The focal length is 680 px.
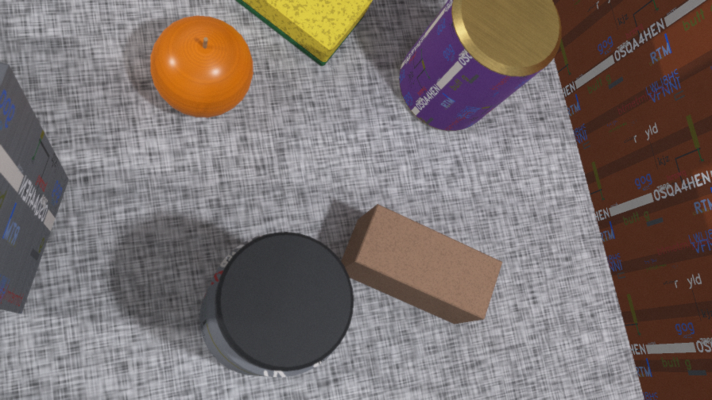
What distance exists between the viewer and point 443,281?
1.417 feet

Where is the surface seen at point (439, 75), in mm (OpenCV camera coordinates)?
(55, -82, 450)

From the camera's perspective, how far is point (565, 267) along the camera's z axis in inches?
20.20

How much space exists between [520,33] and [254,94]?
7.30 inches

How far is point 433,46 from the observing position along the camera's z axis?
44.3cm

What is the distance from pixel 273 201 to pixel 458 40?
0.531 feet

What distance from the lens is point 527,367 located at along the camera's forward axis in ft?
1.596

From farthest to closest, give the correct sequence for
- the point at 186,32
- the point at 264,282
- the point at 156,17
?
the point at 156,17 → the point at 186,32 → the point at 264,282

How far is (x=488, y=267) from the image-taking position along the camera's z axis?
17.40 inches

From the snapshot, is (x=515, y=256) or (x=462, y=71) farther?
(x=515, y=256)

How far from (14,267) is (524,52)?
0.314m

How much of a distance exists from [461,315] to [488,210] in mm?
95

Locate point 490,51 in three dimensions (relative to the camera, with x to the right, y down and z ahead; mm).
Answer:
(81, -89, 410)

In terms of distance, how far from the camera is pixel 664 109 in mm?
676

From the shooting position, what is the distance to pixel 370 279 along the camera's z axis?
0.450 m

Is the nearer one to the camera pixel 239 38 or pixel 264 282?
pixel 264 282

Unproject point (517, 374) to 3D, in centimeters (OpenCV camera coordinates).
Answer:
(11.4, 12.3, 48.3)

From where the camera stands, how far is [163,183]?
0.451m

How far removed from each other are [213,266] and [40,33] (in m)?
0.192

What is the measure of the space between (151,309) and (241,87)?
0.151m

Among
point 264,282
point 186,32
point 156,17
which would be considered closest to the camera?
point 264,282

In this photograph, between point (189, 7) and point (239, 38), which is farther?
point (189, 7)

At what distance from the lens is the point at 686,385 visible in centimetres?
69.7
